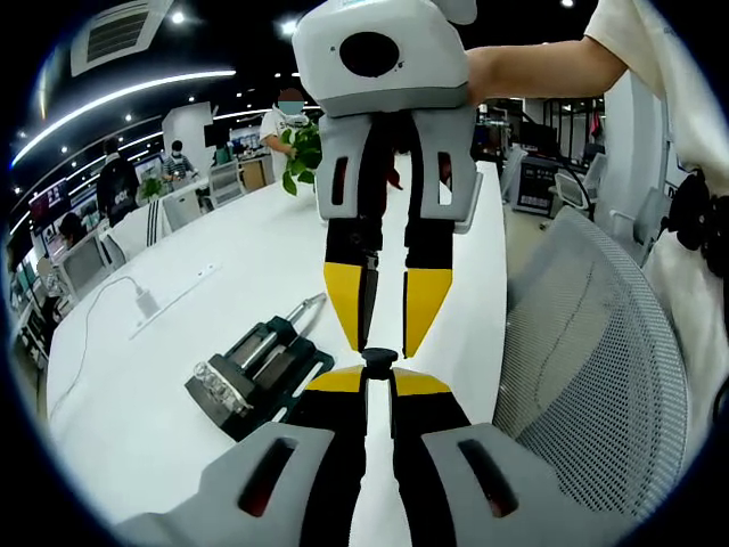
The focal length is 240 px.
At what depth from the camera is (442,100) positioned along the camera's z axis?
0.304 feet

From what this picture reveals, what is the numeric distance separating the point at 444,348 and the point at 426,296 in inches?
7.60

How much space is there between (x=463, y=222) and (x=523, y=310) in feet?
0.892

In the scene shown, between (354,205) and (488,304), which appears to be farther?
(488,304)

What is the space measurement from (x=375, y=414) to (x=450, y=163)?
223 millimetres

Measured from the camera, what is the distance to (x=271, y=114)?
1.296 metres

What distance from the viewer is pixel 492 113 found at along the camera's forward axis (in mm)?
4291

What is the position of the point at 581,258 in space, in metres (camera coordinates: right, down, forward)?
(0.245, -0.009, 0.207)

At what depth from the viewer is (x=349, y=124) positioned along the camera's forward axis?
0.381 feet

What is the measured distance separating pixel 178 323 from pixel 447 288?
0.456 metres

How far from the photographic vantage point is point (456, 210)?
0.337 ft

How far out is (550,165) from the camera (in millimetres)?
2007

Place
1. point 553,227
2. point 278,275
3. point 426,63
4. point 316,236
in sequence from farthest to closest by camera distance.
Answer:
1. point 316,236
2. point 278,275
3. point 553,227
4. point 426,63

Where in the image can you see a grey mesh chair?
(592, 377)

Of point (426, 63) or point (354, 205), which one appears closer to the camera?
point (426, 63)

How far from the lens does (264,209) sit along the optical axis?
2.746ft

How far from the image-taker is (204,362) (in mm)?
200

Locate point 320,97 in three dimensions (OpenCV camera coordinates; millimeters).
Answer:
(-26, -83, 95)
